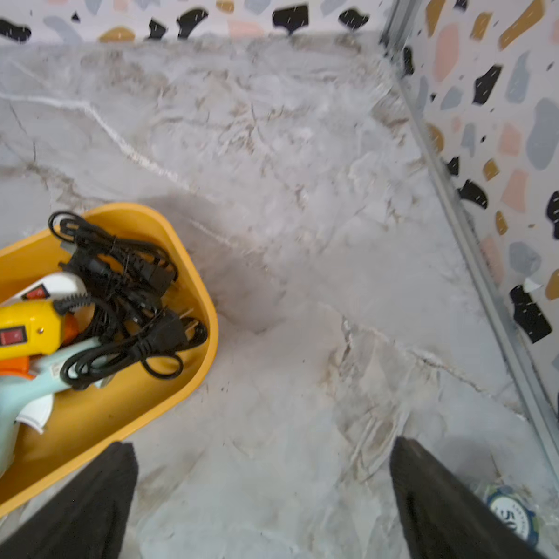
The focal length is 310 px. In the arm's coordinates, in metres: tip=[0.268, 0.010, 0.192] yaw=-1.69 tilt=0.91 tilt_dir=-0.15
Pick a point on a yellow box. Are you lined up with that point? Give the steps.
Yellow box: at (96, 416)
Where the gripper would land, going straight down: (259, 445)
Error right in the image ≈ -0.133 m
Error up in the image ≈ 0.019 m
Image right, in the arm's axes = (cos(yaw), sin(yaw)) = (cos(-1.69), sin(-1.69)) = (-0.119, -0.993)
Image up, in the arm's axes = (-sin(yaw), cos(yaw)) = (0.993, -0.119)
Move = error right × image right + error up × image up = -0.133 × (-0.119, -0.993) + 0.019 × (0.993, -0.119) = (0.035, 0.130) m
Target = tip + move = (0.268, 0.010) + (0.035, 0.130) = (0.303, 0.140) m
Distance to move = √(0.035² + 0.130²) = 0.135 m
Lined up (within 0.02 m)? 0.135 ≥ 0.02, so no
